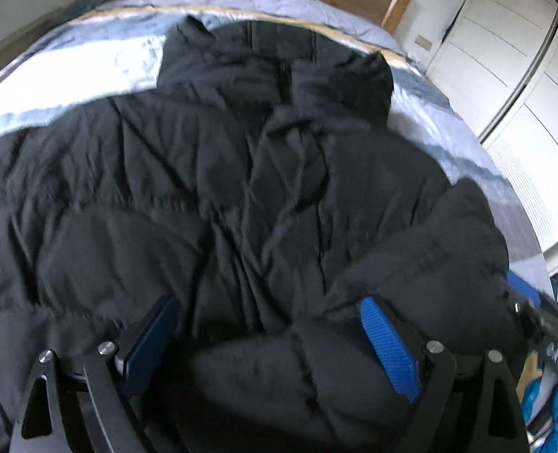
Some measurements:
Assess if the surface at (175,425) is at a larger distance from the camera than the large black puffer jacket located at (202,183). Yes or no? No.
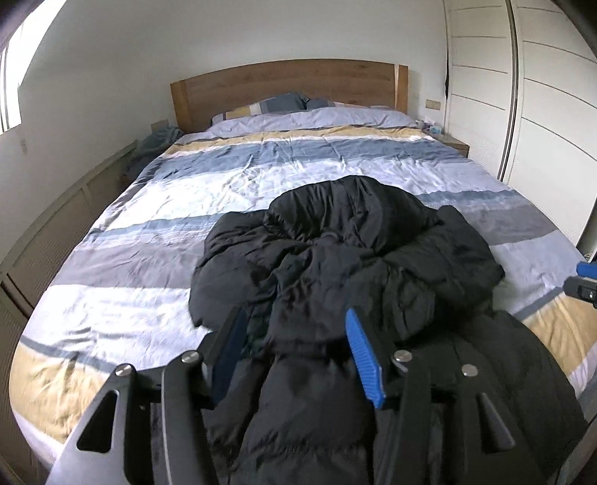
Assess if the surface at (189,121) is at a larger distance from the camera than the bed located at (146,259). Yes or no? Yes.
